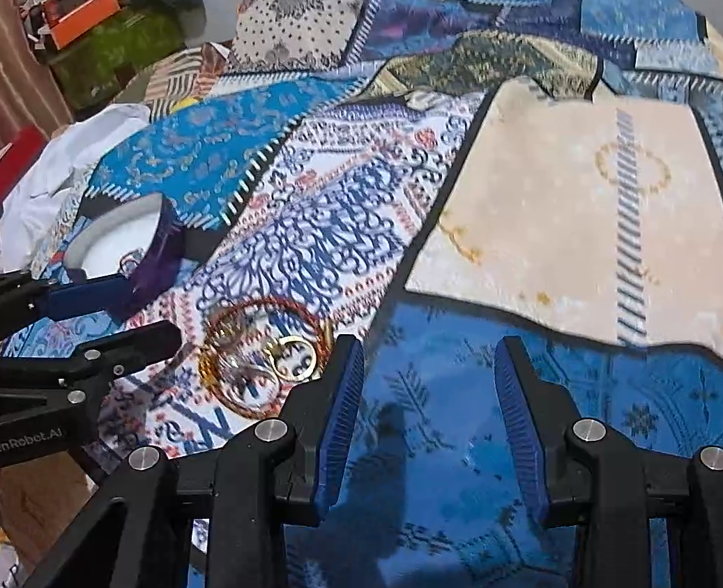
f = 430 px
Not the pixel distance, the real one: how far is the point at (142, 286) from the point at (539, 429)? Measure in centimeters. 25.6cm
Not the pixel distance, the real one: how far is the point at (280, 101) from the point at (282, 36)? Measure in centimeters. 22.3cm
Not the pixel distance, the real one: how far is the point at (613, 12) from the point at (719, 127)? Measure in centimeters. 37.7cm
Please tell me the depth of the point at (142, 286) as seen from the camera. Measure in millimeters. 258mm
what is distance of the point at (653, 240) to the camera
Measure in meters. 0.190m
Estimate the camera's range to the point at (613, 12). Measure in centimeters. 45.3cm
